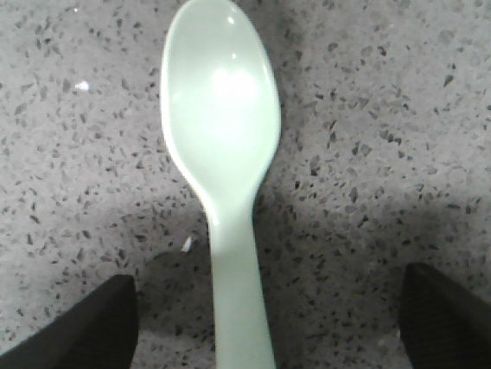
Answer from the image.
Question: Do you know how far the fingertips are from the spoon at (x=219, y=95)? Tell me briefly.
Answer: The fingertips are 57 mm from the spoon at (x=219, y=95).

